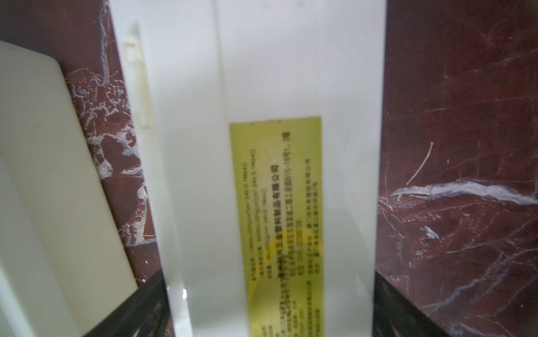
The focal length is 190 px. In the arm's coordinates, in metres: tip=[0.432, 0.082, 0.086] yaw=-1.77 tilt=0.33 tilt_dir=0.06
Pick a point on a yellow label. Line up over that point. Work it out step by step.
Yellow label: at (275, 148)
Going straight down, the gripper lands at: (265, 273)
Gap right in the picture ≈ 0.005 m
Gap up in the picture ≈ 0.061 m
Picture right, in the arm's axes = (cos(yaw), sin(yaw)) = (cos(-1.77), sin(-1.77)) = (-0.198, -0.980)
Picture up, in the arm's axes = (-sin(yaw), cos(yaw)) = (0.980, -0.198)
Move = gap right × picture right + gap up × picture up = 0.005 × (-0.198, -0.980) + 0.061 × (0.980, -0.198) = (0.059, -0.017) m
New position = tip + move = (0.432, 0.082) + (0.059, -0.017) = (0.491, 0.065) m
Distance to move = √(0.059² + (-0.017)²) = 0.061 m
Lined up before the move (within 0.02 m)? 0.061 ≥ 0.02, so no
